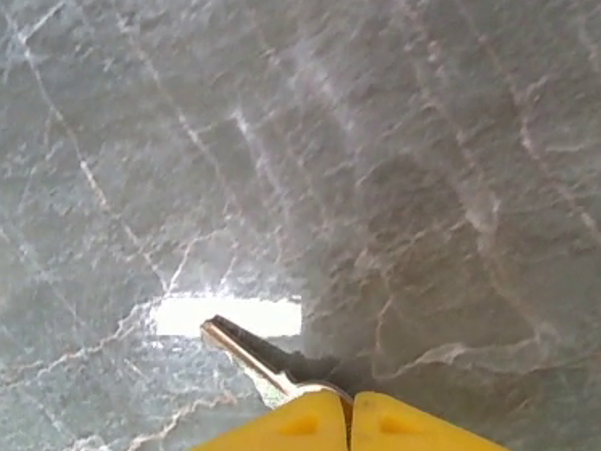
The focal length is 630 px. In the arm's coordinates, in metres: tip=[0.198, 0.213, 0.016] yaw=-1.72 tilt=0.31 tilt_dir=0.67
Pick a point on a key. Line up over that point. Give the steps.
Key: at (260, 358)
Going straight down, the gripper lands at: (361, 408)
Offset right in the picture ≈ -0.016 m
Offset up in the picture ≈ 0.007 m
Picture right, in the arm's axes = (cos(yaw), sin(yaw)) = (cos(-1.72), sin(-1.72)) = (-0.149, -0.989)
Picture up, in the arm's axes = (-sin(yaw), cos(yaw)) = (0.989, -0.149)
Move = offset right × picture right + offset up × picture up = -0.016 × (-0.149, -0.989) + 0.007 × (0.989, -0.149) = (0.009, 0.015) m
Target = tip + move = (0.198, 0.213) + (0.009, 0.015) = (0.207, 0.228) m
Length of the move = √(0.009² + 0.015²) = 0.017 m
Lined up already (within 0.02 m)? 0.017 < 0.02, so yes
